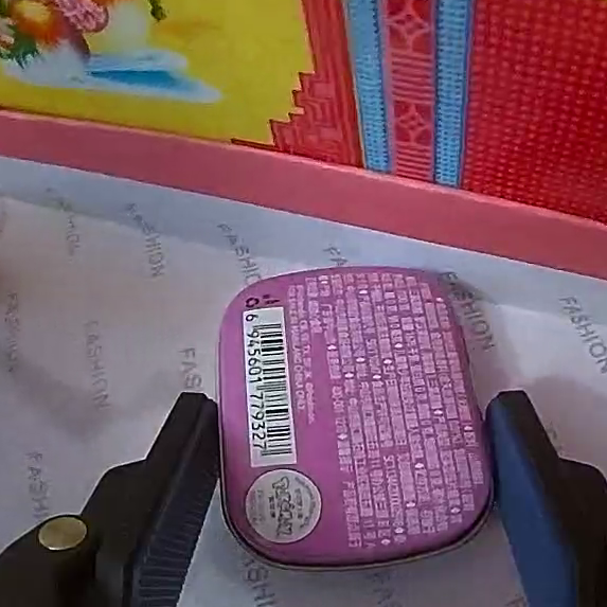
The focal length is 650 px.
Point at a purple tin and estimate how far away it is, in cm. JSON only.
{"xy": [353, 439], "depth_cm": 10.7}
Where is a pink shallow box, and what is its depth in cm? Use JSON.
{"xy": [123, 243], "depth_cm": 15.4}
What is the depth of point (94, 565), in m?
0.07
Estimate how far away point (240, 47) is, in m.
0.11
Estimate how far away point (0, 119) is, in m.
0.14
